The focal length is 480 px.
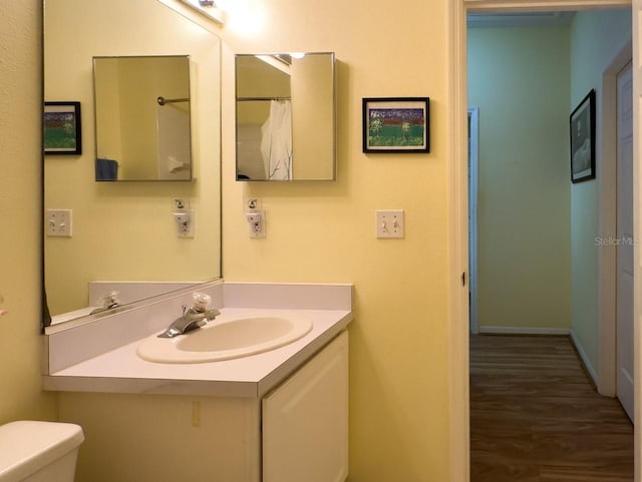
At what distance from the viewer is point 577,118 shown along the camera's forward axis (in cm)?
389

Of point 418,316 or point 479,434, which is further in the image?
point 479,434

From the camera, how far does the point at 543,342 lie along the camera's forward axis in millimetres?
4273

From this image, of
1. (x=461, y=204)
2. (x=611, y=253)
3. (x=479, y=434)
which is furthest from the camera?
(x=611, y=253)

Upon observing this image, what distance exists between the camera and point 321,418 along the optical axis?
1.53 metres

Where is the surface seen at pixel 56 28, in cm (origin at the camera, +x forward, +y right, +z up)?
(119, -65, 53)

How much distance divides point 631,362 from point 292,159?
2274mm

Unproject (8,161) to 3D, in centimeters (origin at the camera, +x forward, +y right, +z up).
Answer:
(106, -69, 18)

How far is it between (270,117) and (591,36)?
2.77 meters

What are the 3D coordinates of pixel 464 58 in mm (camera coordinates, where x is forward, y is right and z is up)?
(1814, 544, 690)

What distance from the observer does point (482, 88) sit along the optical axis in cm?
443

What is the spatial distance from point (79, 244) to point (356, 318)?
1.04 meters

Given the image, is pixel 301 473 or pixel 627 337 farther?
pixel 627 337

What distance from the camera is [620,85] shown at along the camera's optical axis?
2.89m

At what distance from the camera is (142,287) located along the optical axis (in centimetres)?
154

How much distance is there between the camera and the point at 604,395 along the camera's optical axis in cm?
305

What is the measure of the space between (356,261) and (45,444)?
4.02ft

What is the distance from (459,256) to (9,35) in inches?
59.8

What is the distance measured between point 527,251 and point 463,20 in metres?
3.12

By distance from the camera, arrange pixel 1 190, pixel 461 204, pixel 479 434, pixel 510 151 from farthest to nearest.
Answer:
pixel 510 151, pixel 479 434, pixel 461 204, pixel 1 190

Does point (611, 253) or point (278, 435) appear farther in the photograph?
point (611, 253)

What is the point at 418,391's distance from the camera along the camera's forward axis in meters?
1.87

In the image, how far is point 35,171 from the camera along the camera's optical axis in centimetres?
113
